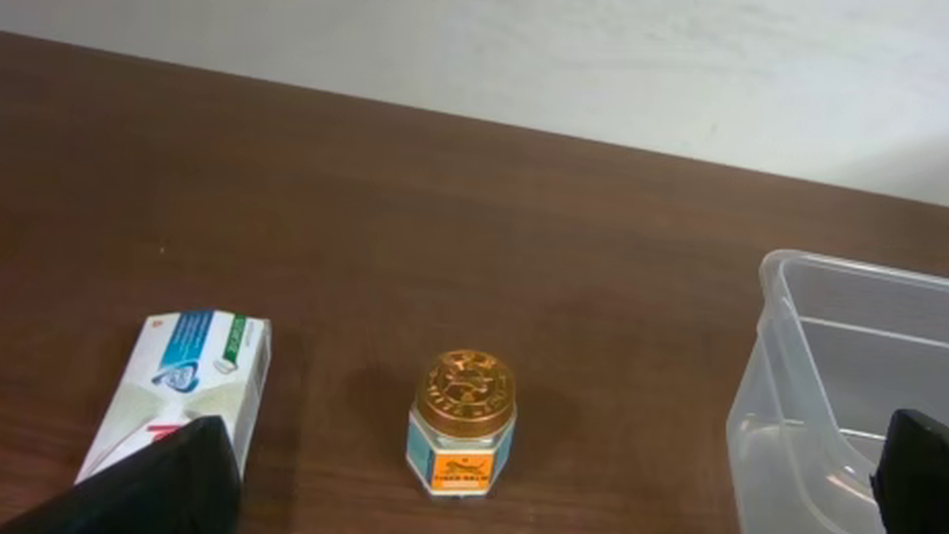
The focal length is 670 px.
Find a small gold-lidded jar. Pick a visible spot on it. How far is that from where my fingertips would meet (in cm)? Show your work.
Where the fingertips would meet: pixel (559, 449), depth ~ 9.5 cm
Small gold-lidded jar: pixel (465, 406), depth ~ 25.5 cm
Ahead = object depth - fingertip depth = 25.5 - 9.5 = 16.0 cm
Right of the fingertips ~ -3.8 cm
Down from the fingertips ~ 4.0 cm
Distance = sqrt(ahead**2 + right**2 + down**2) = sqrt(16.0**2 + (-3.8)**2 + 4.0**2) = 16.9 cm
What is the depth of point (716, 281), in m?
0.46
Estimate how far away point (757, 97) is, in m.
0.60
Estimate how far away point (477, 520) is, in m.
0.27
